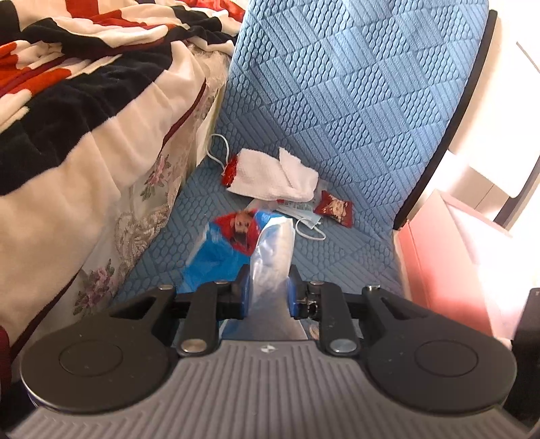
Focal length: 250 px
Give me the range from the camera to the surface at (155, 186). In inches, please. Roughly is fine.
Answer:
About 12 in from the camera.
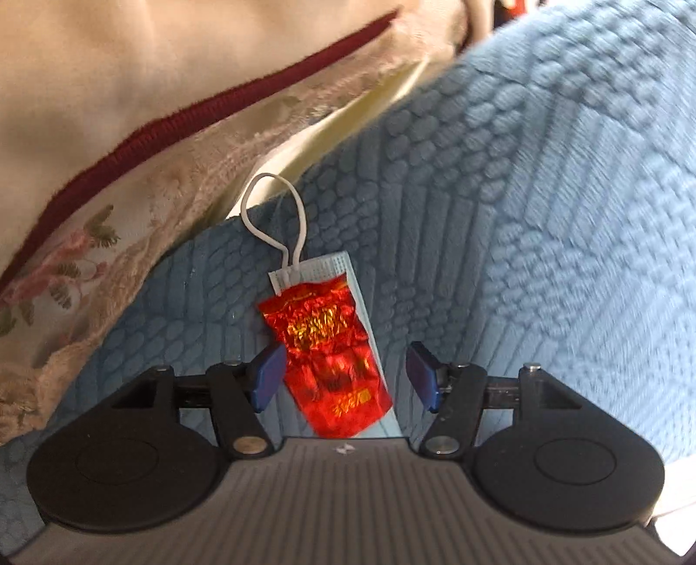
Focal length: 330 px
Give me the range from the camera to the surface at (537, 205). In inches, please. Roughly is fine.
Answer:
About 5 in from the camera.
